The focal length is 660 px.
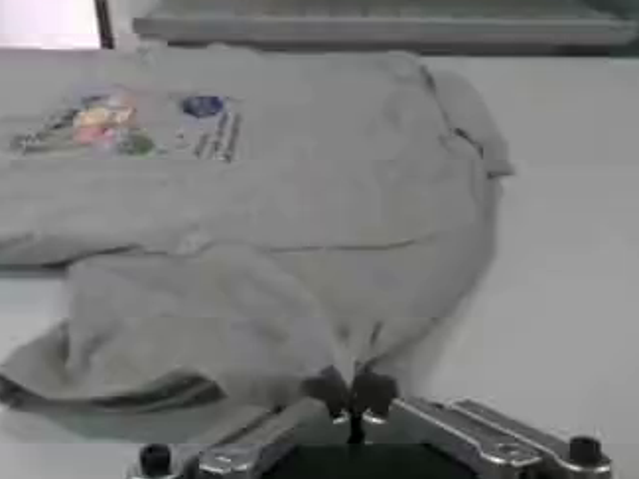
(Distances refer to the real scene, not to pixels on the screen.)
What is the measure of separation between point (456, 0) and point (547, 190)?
1041mm

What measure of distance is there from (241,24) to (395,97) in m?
0.731

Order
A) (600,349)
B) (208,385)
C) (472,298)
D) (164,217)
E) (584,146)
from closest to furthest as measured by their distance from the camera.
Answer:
1. (208,385)
2. (600,349)
3. (472,298)
4. (164,217)
5. (584,146)

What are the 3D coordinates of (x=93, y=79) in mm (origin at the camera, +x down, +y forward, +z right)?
(-141, 584, -200)

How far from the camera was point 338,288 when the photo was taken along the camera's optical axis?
0.281m

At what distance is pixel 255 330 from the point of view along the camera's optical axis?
24.2 centimetres

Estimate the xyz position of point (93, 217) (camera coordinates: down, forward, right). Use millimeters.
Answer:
(-11, 342, -117)

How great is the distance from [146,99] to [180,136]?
0.314ft

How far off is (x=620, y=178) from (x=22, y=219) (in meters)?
0.344

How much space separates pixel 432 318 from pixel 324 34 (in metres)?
1.002

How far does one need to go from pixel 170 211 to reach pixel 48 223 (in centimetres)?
6.1

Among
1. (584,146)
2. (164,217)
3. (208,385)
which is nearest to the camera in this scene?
(208,385)

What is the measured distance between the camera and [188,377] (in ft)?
0.716

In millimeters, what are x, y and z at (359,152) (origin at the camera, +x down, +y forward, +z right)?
(-56, 425, 26)

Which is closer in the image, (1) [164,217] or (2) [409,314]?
(2) [409,314]

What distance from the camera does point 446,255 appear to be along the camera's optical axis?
0.306 metres

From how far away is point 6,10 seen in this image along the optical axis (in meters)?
1.794

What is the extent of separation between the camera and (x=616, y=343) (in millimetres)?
252

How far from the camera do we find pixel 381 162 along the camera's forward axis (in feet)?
1.343

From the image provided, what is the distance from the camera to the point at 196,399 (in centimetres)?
21.9

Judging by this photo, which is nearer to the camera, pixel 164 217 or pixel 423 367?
pixel 423 367

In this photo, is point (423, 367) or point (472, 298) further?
point (472, 298)

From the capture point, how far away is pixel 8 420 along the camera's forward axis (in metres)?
0.218
